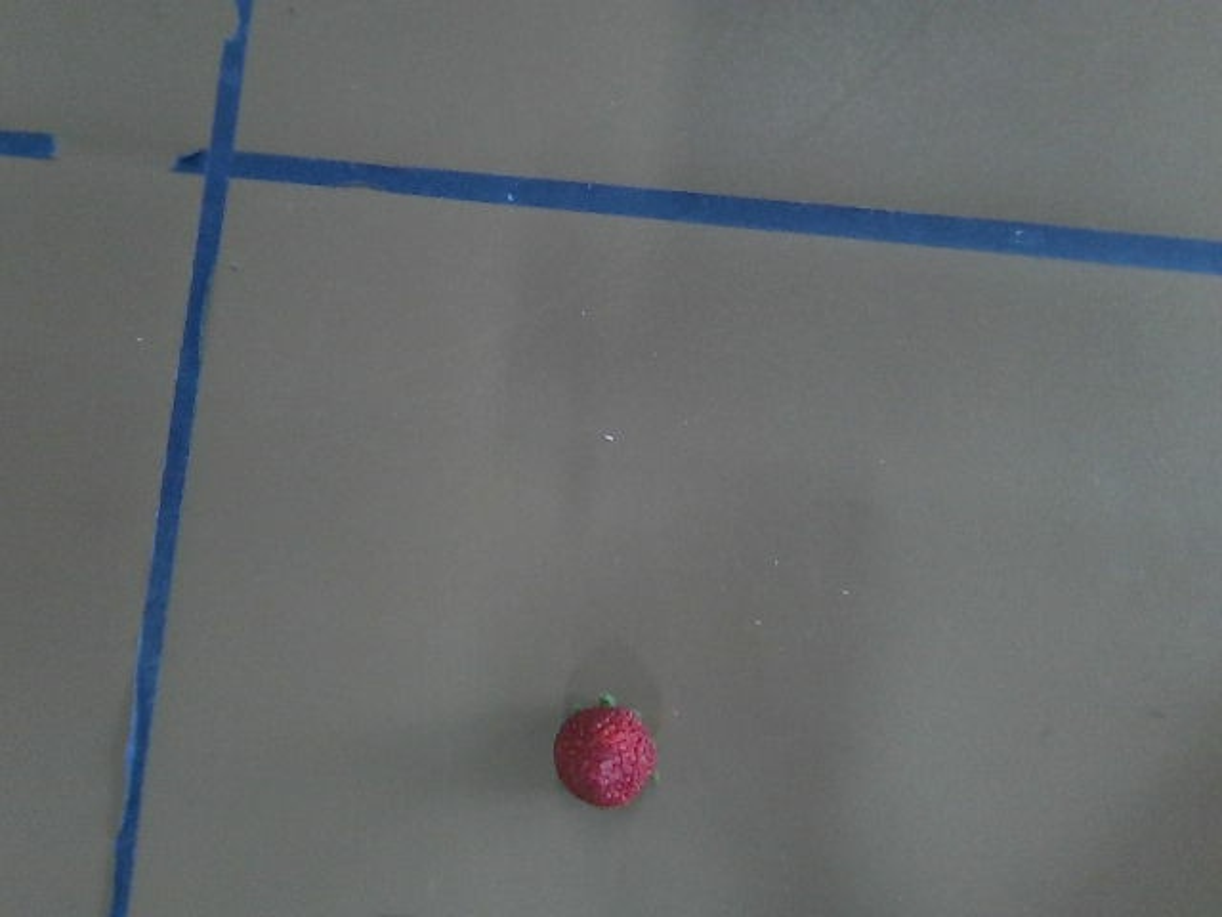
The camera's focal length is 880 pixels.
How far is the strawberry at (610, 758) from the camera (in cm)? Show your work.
Physical size ≈ 3.1 cm
Edges: (569, 717), (641, 789)
Size in the image = √((641 − 569)² + (789 − 717)²) = 102 px
Depth = focal length × physical size ÷ size in the image = 880 × 3.1 ÷ 102 = 26.7 cm
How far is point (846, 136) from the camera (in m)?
0.28
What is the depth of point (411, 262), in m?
0.31
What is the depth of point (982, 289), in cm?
27.4
